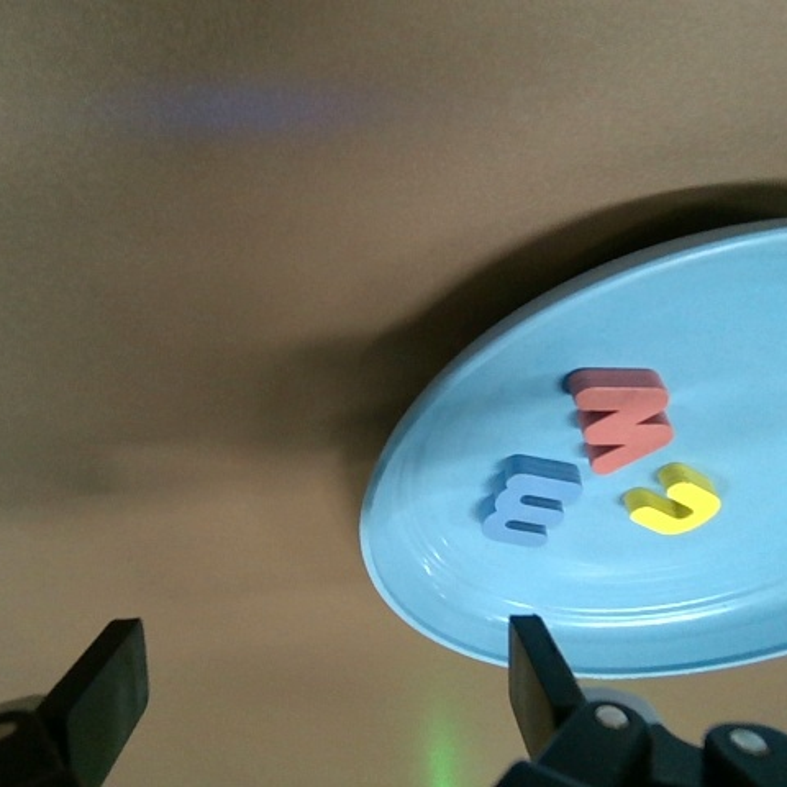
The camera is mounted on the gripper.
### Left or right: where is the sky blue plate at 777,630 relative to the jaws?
right

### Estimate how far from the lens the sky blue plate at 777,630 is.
approx. 23.3 cm

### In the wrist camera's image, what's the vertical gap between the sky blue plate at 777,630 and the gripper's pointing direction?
down by 3.5 cm

